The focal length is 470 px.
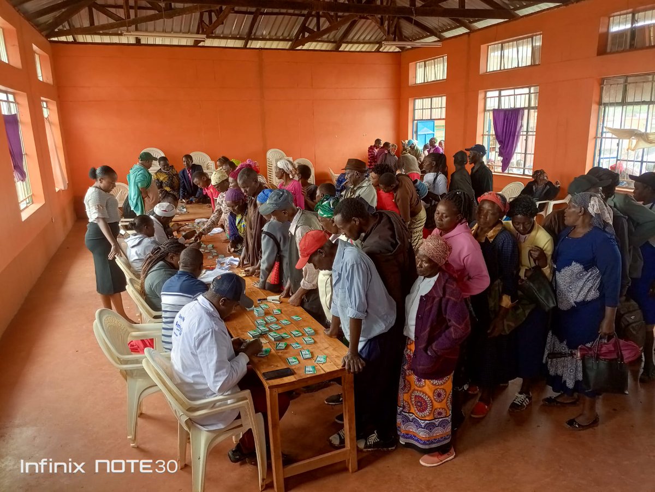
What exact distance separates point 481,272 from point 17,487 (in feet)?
10.8

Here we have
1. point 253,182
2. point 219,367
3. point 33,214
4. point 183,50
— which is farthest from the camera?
point 183,50

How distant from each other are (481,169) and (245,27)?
808 cm

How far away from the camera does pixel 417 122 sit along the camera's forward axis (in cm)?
1402

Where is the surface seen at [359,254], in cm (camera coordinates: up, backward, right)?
(-5, -275, 19)

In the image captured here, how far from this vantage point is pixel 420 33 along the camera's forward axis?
1299 centimetres

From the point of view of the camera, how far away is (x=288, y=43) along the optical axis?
42.4ft

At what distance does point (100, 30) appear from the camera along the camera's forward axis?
33.4 ft

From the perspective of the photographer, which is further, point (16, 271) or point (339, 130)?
point (339, 130)

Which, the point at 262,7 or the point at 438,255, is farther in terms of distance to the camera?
the point at 262,7

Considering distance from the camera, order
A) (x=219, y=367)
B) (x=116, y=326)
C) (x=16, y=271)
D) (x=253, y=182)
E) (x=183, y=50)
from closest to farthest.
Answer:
(x=219, y=367) < (x=116, y=326) < (x=253, y=182) < (x=16, y=271) < (x=183, y=50)

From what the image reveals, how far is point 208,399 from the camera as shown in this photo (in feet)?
8.84

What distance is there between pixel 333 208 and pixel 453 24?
1009 centimetres

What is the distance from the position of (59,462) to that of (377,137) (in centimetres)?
1266

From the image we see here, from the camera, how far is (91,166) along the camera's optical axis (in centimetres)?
1173

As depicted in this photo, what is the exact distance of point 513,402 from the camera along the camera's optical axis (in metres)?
3.73

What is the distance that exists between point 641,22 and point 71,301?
9.84 m

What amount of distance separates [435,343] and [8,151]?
638cm

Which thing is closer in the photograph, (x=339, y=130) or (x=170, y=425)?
(x=170, y=425)

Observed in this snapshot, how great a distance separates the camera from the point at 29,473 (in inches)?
125

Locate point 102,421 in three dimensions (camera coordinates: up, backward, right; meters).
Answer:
(-1.38, -3.70, -1.77)

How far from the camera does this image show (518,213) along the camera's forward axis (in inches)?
127

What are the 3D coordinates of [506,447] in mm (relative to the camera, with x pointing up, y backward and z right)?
(-1400, -3271, 1242)
